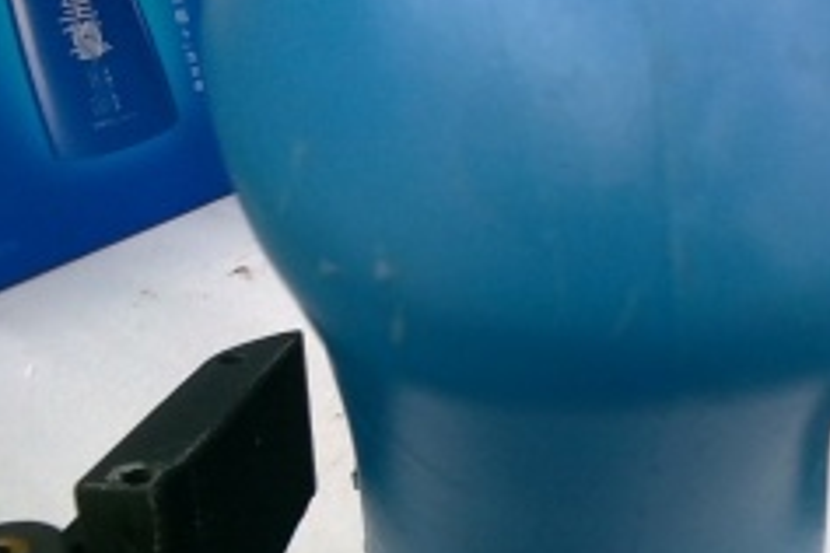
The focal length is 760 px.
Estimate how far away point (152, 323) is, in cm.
32.2
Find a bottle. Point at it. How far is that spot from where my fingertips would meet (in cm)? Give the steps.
Where the fingertips would meet: at (570, 379), depth ≈ 11.2 cm
Bottle: at (96, 71), depth ≈ 35.8 cm
Forward = object depth - fingertip depth = 35.8 - 11.2 = 24.6 cm
Right of the fingertips ≈ -20.5 cm
Down from the fingertips ≈ -13.1 cm
Total distance = √(forward² + right² + down²) = √(24.6² + (-20.5)² + (-13.1)²) = 34.6 cm
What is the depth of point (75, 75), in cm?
35.1
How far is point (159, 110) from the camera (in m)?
0.389
